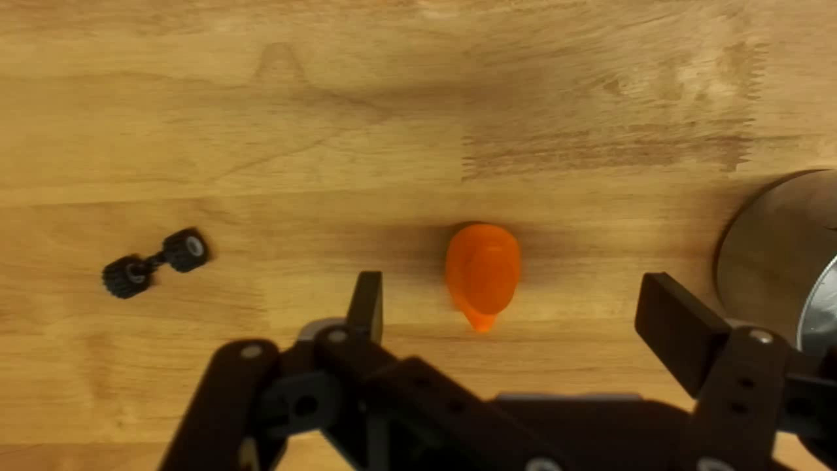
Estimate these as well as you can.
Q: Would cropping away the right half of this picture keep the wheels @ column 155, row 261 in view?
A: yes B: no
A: A: yes
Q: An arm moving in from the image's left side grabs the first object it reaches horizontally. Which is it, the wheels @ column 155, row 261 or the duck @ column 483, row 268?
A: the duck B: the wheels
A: B: the wheels
